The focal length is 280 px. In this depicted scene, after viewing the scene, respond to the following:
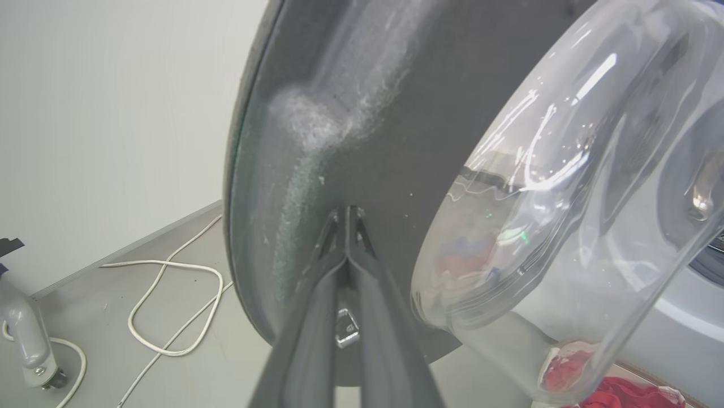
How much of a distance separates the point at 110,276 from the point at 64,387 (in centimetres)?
28.7

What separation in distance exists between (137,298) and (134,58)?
0.553 meters

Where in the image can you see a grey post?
[22, 335]

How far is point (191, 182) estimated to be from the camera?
74.4 centimetres

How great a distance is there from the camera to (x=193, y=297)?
669mm

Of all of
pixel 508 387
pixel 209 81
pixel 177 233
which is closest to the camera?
pixel 508 387

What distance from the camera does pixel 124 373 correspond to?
52.2cm

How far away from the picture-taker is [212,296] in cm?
67.4

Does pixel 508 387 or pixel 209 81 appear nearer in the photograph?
pixel 508 387

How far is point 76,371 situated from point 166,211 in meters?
0.386

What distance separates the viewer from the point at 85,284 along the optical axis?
0.698 m

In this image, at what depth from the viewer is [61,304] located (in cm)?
64.8

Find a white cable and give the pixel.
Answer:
(169,267)

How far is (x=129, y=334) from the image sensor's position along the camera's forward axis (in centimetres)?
58.6

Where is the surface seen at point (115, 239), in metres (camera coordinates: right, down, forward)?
(-0.621, 0.111, 0.687)

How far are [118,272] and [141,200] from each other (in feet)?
0.730

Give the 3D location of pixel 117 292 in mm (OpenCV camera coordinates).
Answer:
(-609, 244, 674)

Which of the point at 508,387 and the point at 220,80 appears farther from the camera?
the point at 220,80

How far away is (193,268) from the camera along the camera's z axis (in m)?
0.739
